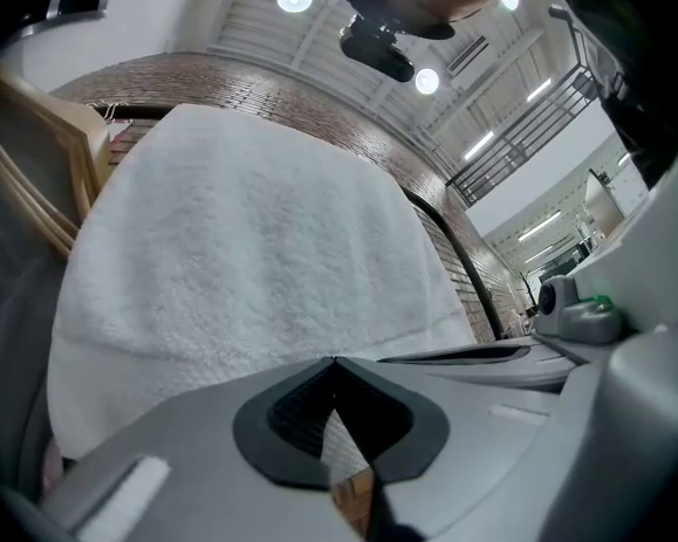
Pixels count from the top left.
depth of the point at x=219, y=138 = 137 mm
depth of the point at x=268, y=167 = 157 mm
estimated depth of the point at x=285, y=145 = 188 mm
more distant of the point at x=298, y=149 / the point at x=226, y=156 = the point at x=298, y=149
